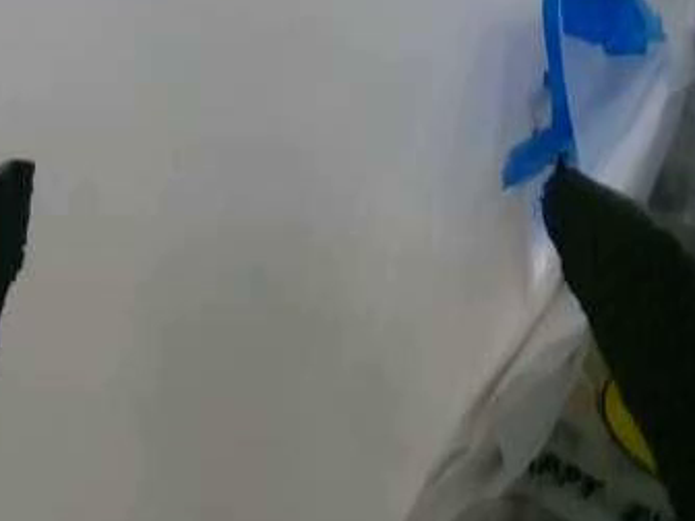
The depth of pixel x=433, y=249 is 0.476 m.
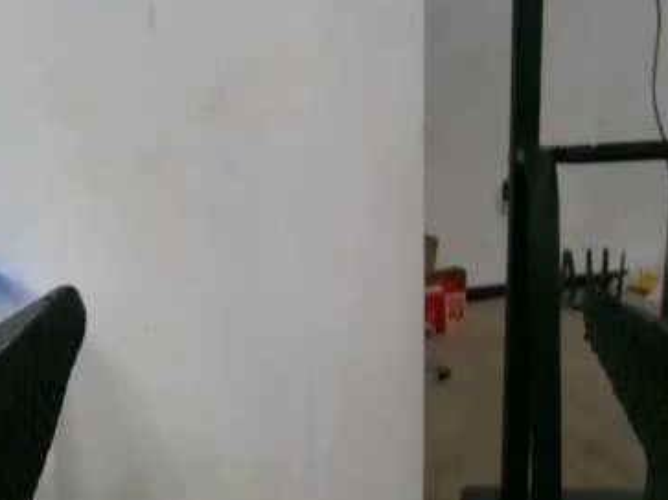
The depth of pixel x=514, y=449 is 1.055 m.
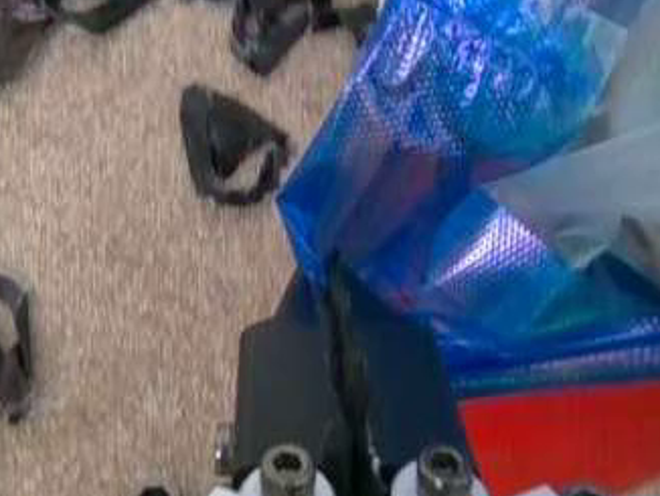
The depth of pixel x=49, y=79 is 0.361 m.
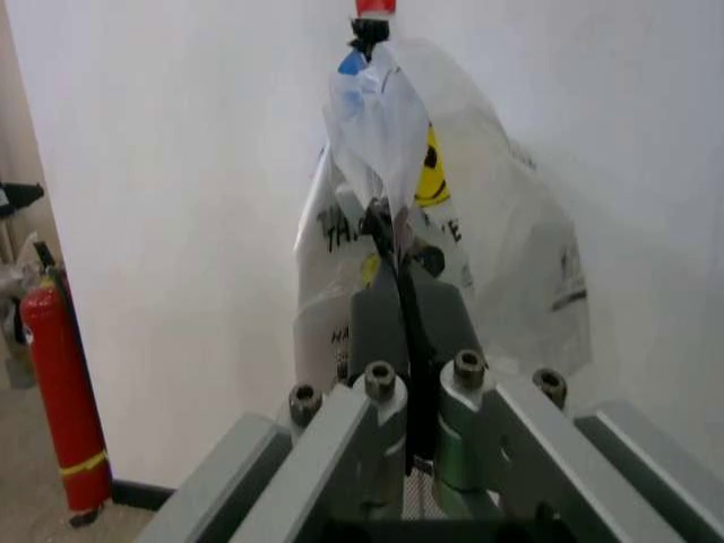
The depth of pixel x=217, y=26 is 0.602 m.
